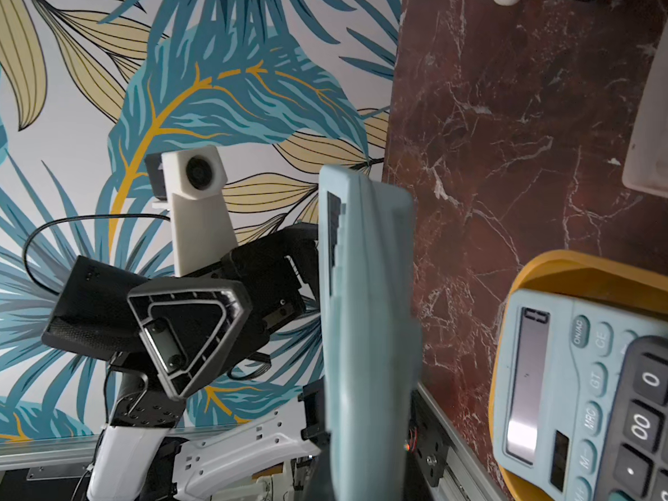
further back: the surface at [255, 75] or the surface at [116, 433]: the surface at [255, 75]
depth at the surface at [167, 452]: 53.8 centimetres
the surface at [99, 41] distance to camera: 62.2 centimetres
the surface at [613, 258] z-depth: 24.8 centimetres
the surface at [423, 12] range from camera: 56.1 centimetres
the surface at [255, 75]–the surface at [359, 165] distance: 23.8 centimetres
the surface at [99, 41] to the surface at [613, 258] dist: 73.2 centimetres
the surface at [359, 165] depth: 75.8 centimetres
